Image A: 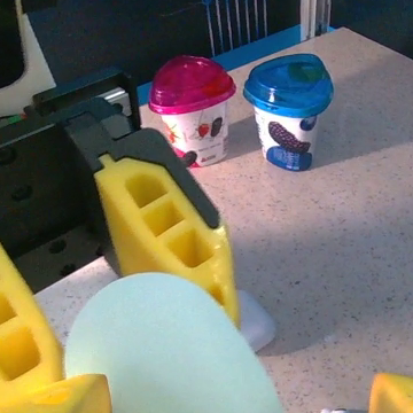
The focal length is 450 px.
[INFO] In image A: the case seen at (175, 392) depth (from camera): 10 centimetres.
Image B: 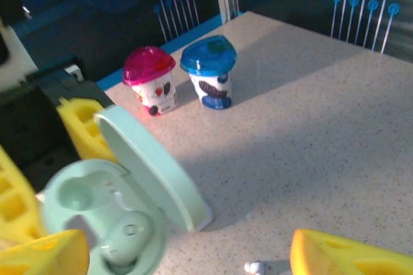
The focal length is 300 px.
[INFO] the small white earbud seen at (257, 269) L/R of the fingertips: Right.
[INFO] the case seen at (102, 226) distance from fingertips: 4 centimetres.
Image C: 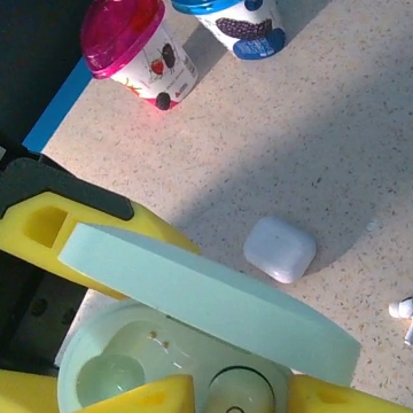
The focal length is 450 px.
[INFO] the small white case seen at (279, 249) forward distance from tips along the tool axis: 25 centimetres.
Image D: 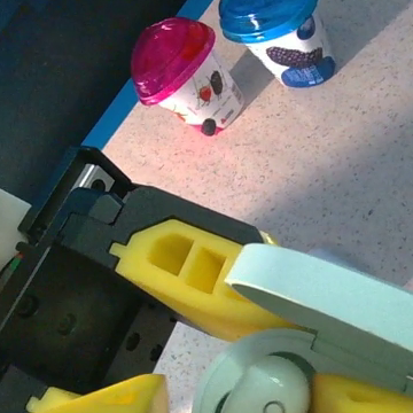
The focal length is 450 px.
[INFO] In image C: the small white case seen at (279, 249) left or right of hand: Right.
